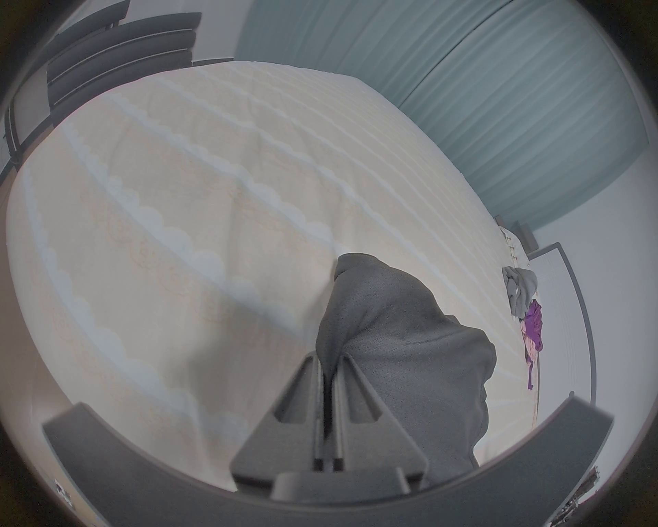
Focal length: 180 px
At what distance from the camera does the surface at <434, 348> appear in meters? Just the number.
0.157
Depth of the surface at <392, 212> minus depth of the surface at <228, 335> in meters? Just the number.
0.138
dist the surface at <228, 335> to the surface at <479, 158> in meters? Just the number.
1.781
Quick one: depth of the surface at <230, 113> in meters? Just the number.
0.158
